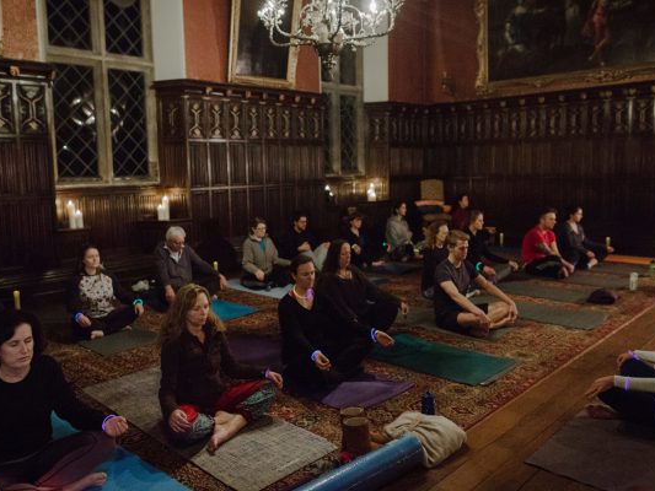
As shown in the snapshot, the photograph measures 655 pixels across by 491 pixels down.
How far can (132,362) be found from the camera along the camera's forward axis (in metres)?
5.13

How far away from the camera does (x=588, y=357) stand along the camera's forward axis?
508 centimetres

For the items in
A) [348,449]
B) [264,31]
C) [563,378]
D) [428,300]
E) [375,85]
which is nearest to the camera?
[348,449]

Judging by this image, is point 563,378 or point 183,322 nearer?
point 183,322

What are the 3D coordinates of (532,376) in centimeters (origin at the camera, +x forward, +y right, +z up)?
(465, 153, -98)

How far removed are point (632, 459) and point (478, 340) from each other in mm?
2299

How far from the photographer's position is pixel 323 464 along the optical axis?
3340 millimetres

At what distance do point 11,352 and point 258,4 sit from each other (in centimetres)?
776

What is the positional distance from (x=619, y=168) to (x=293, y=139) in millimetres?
5502

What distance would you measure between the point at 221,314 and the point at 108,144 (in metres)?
3.29

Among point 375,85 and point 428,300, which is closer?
point 428,300

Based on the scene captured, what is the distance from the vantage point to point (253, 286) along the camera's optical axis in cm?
799

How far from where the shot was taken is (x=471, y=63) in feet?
39.8

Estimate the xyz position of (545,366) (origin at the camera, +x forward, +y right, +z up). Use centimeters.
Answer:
(486, 170, -94)

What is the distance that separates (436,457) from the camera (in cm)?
332

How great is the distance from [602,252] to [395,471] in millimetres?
7265

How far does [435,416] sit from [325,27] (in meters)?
3.59

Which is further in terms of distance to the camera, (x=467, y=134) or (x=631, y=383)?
(x=467, y=134)

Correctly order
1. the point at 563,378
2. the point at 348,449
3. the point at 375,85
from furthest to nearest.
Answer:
the point at 375,85, the point at 563,378, the point at 348,449

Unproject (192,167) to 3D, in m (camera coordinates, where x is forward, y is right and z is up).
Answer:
(8.84, -1.94, 1.12)

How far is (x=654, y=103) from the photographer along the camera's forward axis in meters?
10.00

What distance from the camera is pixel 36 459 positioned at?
2833 mm

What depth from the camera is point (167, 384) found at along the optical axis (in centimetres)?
344
